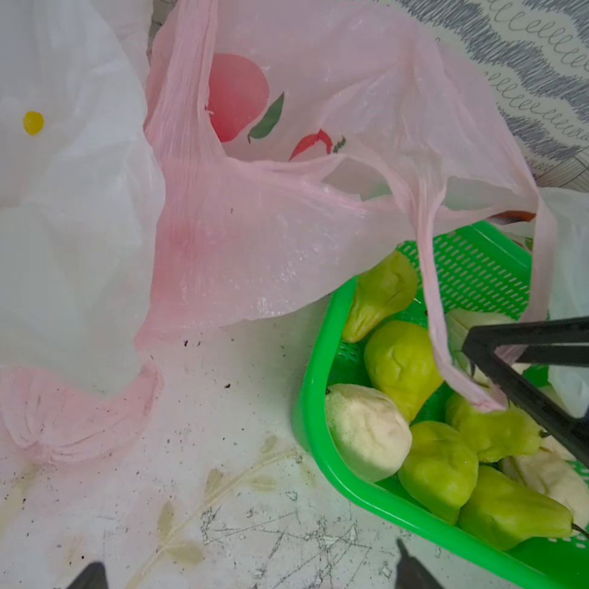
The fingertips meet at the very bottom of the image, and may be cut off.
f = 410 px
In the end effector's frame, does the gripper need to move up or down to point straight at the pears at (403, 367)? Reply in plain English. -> In the gripper's own frame, pointing straight at the pears at (403, 367) requires the gripper to move down.
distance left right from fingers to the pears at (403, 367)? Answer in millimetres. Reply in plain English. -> With respect to the gripper tips, the lateral displacement of the pears at (403, 367) is 127 mm right.
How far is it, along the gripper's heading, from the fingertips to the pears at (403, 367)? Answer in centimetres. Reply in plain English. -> Along the gripper's pointing direction, the pears at (403, 367) lies ahead of the fingertips by 24.0 cm.
